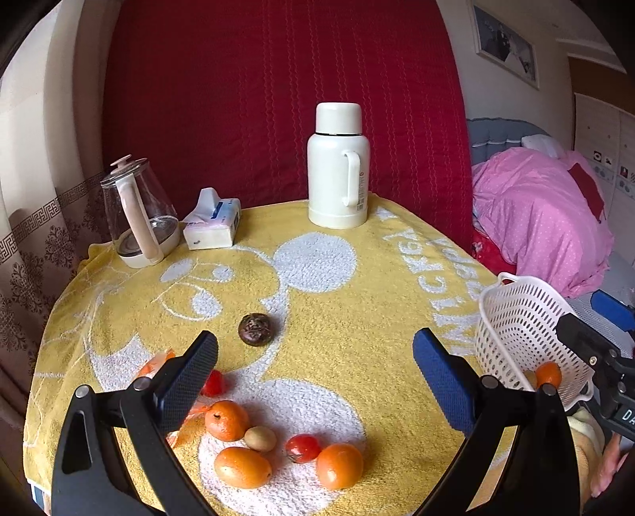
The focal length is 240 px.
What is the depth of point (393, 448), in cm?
16.0
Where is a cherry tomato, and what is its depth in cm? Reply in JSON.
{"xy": [303, 448], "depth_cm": 15.1}
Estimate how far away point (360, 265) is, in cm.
37.9
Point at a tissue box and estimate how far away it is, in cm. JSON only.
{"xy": [212, 222], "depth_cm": 41.5}
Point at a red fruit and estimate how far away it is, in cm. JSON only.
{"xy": [214, 384], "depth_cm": 20.0}
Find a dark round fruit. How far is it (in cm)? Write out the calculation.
Position in the image: (256, 326)
Opposite edges: (255, 312), (255, 346)
Span in pixels = 346 − 312 = 34 px
Physical span ≈ 3.8 cm
Distance from the camera = focal length × physical span ÷ span in pixels = 240 × 3.8 ÷ 34 = 26.8 cm
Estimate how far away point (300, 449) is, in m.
0.150
